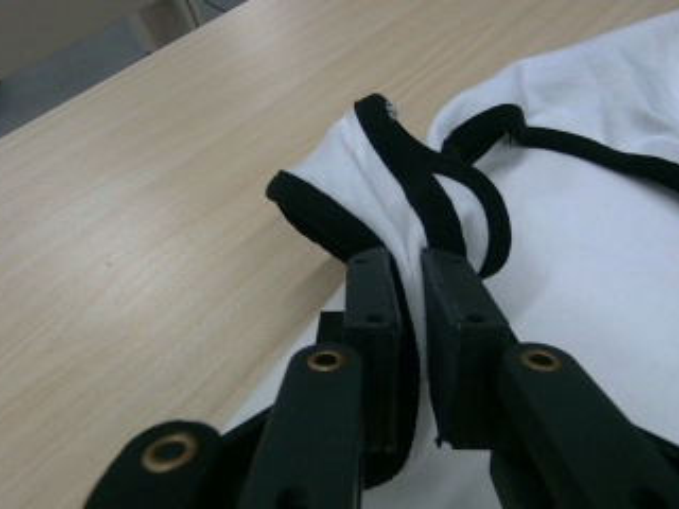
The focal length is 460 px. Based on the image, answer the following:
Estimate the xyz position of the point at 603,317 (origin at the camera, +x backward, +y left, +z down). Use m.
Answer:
(-0.132, -0.079, 0.019)

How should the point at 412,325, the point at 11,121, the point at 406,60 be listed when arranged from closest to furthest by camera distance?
the point at 412,325 → the point at 406,60 → the point at 11,121

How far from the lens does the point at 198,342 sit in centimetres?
15.8

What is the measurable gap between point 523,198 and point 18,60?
149.4cm

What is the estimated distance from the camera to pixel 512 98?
0.590 feet

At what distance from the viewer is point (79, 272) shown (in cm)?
19.1

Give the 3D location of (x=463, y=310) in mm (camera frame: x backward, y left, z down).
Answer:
(-77, -21, 10)

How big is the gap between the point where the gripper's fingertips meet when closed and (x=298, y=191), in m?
0.042

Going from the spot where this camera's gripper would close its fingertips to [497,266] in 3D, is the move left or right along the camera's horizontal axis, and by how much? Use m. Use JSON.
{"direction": "right", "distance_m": 0.030}

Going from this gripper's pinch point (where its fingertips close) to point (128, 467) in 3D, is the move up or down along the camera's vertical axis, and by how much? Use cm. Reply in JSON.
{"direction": "down", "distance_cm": 1.8}

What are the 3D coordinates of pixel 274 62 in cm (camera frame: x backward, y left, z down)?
(-26.9, 3.7, -11.1)

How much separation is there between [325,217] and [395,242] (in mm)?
21

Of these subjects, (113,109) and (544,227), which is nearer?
(544,227)

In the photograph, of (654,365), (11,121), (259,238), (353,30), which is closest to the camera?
(654,365)

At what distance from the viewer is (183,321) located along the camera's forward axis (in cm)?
16.4

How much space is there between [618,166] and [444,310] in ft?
0.418

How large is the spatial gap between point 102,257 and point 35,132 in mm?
129

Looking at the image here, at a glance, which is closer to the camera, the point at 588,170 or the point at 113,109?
the point at 588,170

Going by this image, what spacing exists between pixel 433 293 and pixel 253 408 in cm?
7.3

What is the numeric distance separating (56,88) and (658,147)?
222.9 cm

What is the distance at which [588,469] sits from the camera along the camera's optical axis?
4.7cm

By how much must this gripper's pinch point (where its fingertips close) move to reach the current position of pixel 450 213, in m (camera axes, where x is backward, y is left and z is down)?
(-0.002, -0.012, -0.018)

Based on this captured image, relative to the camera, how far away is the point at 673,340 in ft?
0.406

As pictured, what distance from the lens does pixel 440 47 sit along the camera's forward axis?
0.804 ft

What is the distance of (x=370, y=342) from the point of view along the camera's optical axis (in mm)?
75

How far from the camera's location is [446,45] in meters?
0.246

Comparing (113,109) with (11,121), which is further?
(11,121)
